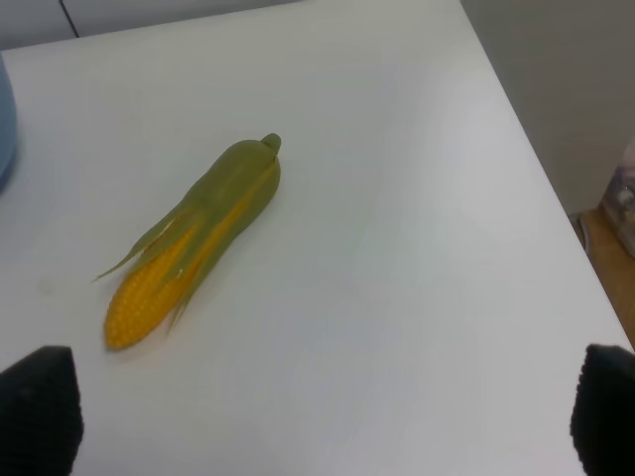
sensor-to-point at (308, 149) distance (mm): 506
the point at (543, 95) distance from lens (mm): 967
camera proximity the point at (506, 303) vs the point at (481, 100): point at (506, 303)
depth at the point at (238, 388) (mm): 380
